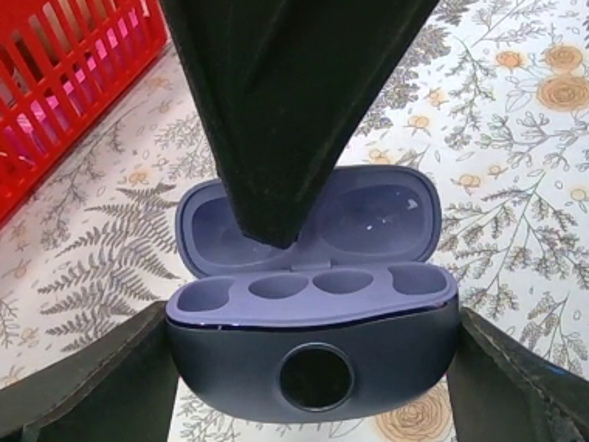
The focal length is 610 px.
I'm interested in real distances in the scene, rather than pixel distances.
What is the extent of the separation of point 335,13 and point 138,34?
0.461 metres

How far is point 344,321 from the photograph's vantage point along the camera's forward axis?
119 millimetres

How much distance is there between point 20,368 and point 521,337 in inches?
11.85

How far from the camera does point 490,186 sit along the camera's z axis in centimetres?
39.0

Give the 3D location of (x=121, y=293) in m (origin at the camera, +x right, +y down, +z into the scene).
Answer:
(-0.113, 0.048, 0.402)

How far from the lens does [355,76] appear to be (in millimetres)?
122

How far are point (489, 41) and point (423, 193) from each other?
1.282ft

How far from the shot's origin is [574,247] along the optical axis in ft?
1.140

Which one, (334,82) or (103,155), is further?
(103,155)

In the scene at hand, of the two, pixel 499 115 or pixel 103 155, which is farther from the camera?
pixel 103 155

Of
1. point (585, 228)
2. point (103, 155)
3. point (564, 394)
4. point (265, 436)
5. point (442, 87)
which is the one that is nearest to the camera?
point (564, 394)

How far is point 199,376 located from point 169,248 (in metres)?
0.299

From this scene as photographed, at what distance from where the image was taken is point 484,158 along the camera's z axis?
1.334 feet

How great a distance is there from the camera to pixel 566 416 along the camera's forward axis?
79 mm

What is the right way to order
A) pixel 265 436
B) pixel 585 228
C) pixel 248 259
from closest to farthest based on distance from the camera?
pixel 248 259, pixel 265 436, pixel 585 228

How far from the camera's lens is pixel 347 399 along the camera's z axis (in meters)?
0.122

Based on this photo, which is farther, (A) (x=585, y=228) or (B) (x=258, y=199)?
(A) (x=585, y=228)

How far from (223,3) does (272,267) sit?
60mm

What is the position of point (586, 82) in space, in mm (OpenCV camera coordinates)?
(211, -99, 431)

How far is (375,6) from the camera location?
0.386 ft

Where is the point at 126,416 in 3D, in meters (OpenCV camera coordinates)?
(-0.029, 0.034, 0.104)

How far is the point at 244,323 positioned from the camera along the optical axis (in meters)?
0.120

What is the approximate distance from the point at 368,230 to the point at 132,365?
0.065 m
